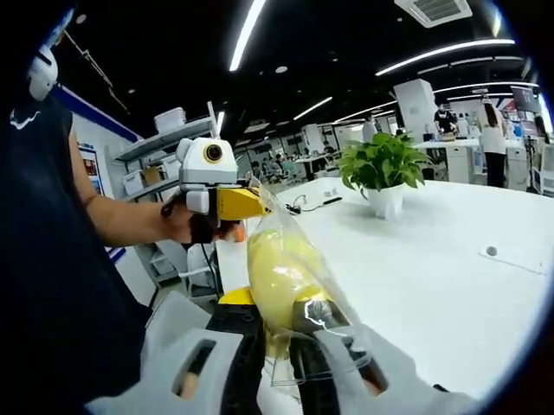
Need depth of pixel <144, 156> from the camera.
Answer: About 2.115 metres.
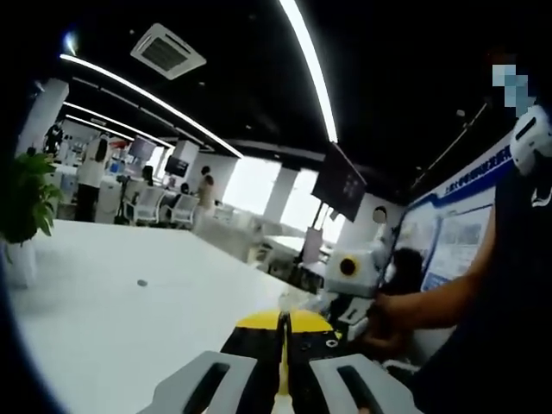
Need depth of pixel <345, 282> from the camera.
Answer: About 0.224 metres.
